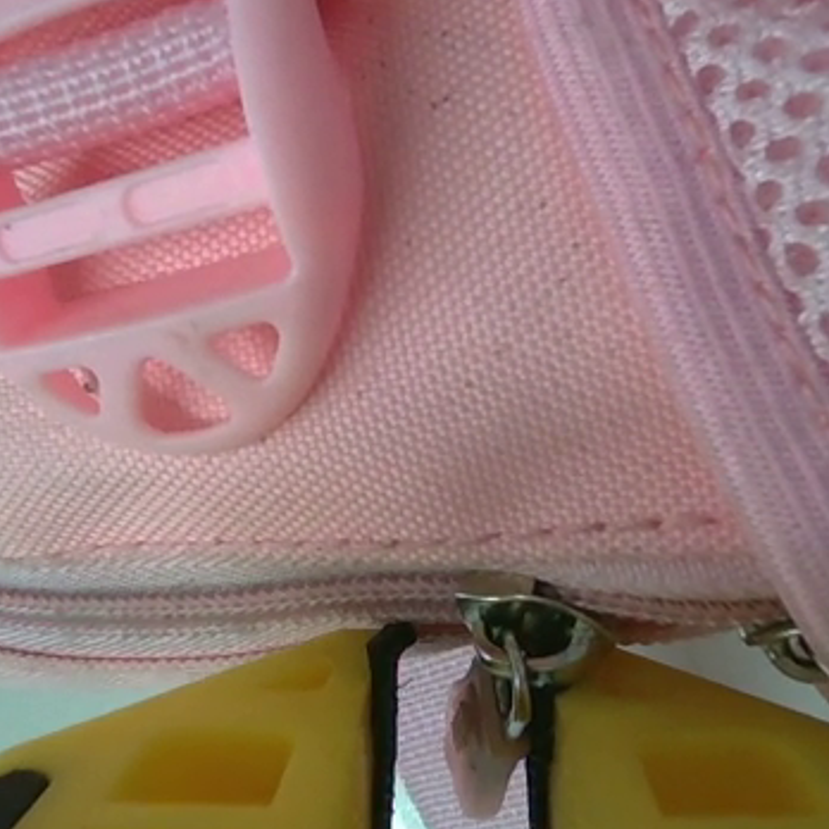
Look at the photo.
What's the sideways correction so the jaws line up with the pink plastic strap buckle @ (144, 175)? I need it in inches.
left by 0.9
